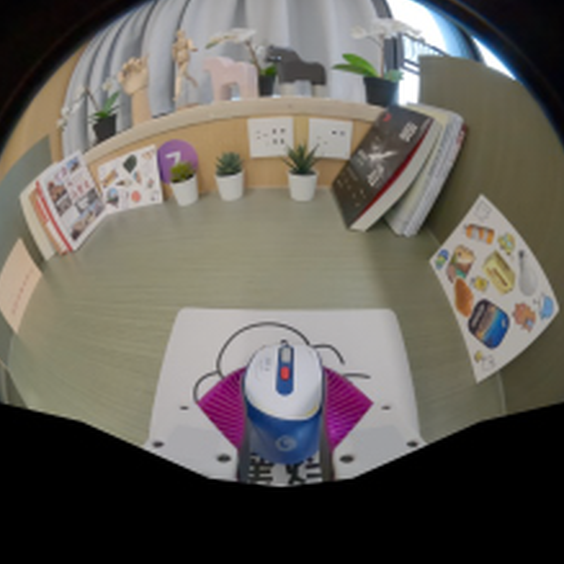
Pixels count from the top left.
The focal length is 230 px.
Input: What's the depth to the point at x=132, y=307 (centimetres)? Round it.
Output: Approx. 26 cm.
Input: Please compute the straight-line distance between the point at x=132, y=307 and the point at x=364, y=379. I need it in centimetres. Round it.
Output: Approx. 30 cm.
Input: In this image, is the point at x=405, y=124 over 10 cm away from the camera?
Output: Yes.
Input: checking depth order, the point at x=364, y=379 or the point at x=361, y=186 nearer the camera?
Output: The point at x=364, y=379.
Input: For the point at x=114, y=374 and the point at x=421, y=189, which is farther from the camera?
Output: The point at x=421, y=189.
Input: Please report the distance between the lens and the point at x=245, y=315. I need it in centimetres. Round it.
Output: Approx. 25 cm.
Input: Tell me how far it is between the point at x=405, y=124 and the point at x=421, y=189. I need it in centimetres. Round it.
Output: Approx. 11 cm.
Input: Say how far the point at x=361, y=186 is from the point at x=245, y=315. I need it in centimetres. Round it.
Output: Approx. 29 cm.
